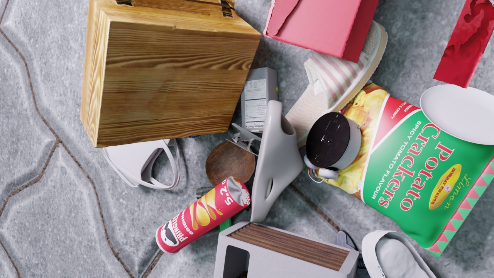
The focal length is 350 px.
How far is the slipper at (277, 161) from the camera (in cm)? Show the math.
Edge pixels: (280, 102), (258, 222)
Physical span across the line of sight ≈ 22.4 cm
Apparent span = √((280 - 258)² + (222 - 102)²) = 122 px
Distance = focal length × physical span / apparent span = 350 × 22.4 / 122 = 64.3 cm
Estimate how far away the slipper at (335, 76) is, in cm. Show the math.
Edge pixels: (383, 26), (288, 121)
Physical span across the line of sight ≈ 23.9 cm
Apparent span = √((383 - 288)² + (121 - 26)²) = 134 px
Distance = focal length × physical span / apparent span = 350 × 23.9 / 134 = 62.4 cm
